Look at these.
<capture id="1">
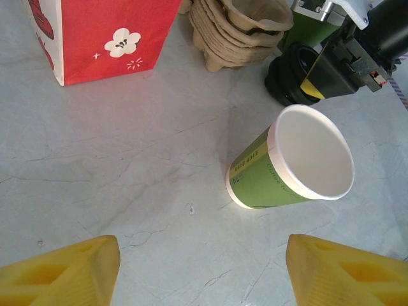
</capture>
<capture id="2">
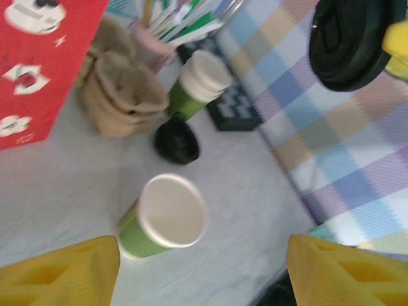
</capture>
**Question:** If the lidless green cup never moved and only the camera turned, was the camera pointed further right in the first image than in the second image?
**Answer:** no

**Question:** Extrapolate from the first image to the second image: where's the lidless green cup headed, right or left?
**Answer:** left

